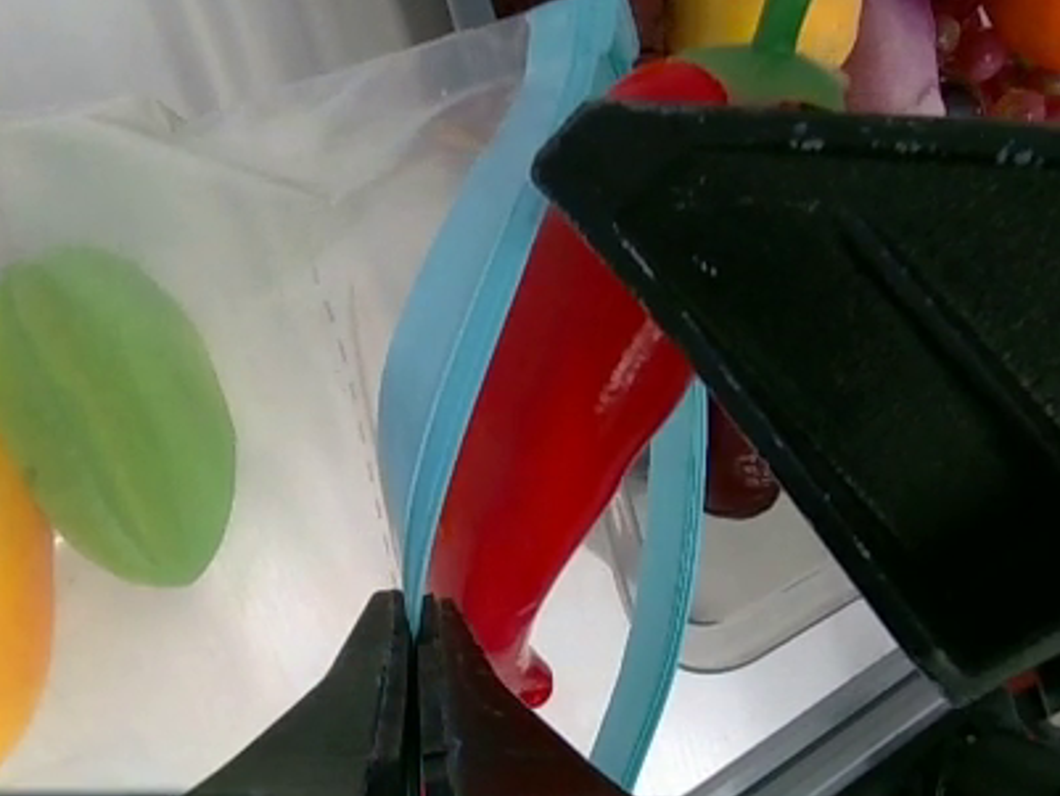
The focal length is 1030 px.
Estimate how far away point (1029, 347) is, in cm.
11.1
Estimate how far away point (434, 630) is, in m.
0.125
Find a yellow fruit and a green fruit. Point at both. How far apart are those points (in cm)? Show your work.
Yellow fruit: pixel (3, 561), depth ≈ 27.7 cm
Green fruit: pixel (99, 384), depth ≈ 27.7 cm
Offset in the image plane ≈ 5.4 cm
Depth offset = 27.7 - 27.7 = 0.0 cm
Distance = sqrt(offset in the image plane^2 + depth offset^2) = sqrt(5.4^2 + 0.0^2) = 5.4 cm
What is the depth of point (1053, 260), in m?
0.109
